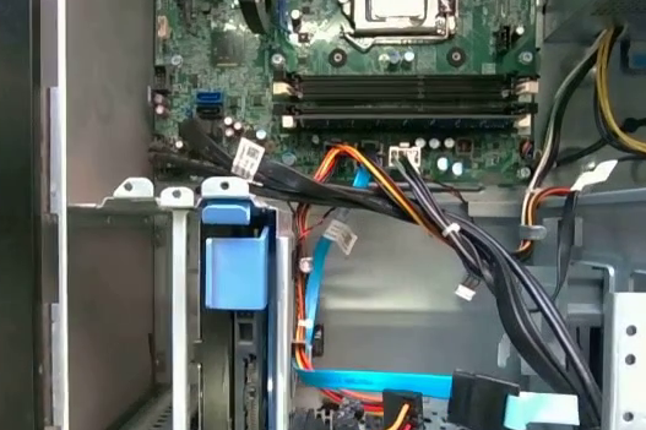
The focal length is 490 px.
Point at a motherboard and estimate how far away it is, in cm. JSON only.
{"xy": [389, 48], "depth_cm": 30.8}
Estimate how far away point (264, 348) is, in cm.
18.9
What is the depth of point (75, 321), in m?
0.221
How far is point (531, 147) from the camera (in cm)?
29.7
